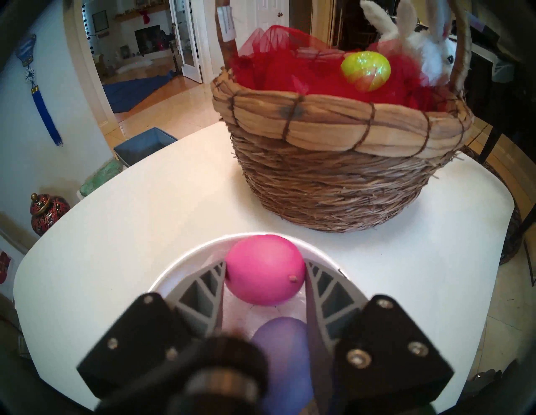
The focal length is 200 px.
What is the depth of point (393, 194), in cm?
15.2
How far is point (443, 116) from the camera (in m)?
0.106
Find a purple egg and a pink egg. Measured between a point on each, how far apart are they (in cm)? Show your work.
Purple egg: at (280, 347), depth ≈ 9.2 cm
Pink egg: at (265, 274), depth ≈ 10.7 cm
Difference in the image plane ≈ 3.3 cm
Depth difference = 10.7 - 9.2 = 1.5 cm
Straight-line distance = √(difference in the image plane² + depth difference²) = √(3.3² + 1.5²) = 3.6 cm
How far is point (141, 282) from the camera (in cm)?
16.9
